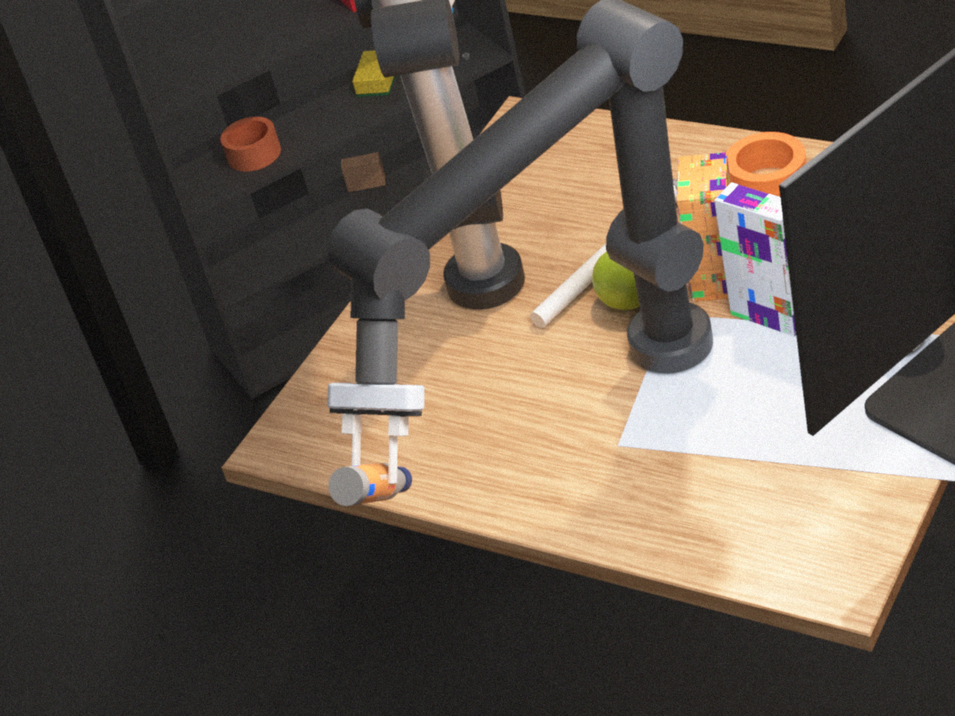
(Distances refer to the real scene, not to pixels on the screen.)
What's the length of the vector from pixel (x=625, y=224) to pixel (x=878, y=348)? Roughly 37 cm
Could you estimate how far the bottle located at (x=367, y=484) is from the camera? Roughly 213 cm
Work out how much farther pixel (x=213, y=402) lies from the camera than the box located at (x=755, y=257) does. Roughly 139 cm
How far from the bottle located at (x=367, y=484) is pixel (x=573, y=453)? Roughly 31 cm
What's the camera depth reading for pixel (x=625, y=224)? Roughly 232 cm
